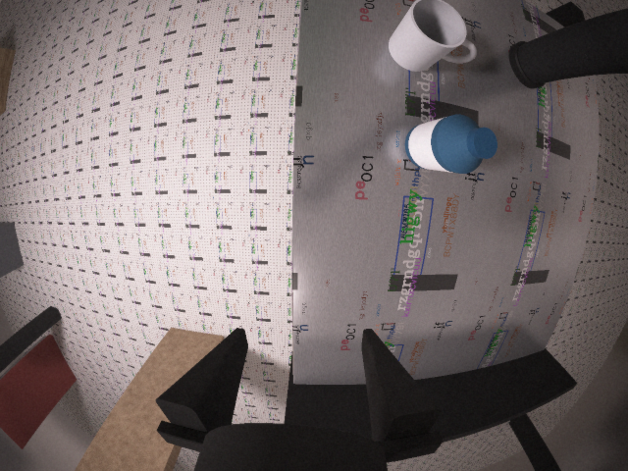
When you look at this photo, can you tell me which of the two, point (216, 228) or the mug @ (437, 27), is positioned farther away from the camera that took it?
Point (216, 228) is further.
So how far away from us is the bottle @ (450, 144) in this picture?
Maybe 21.7 cm.
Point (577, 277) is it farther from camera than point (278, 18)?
Yes.
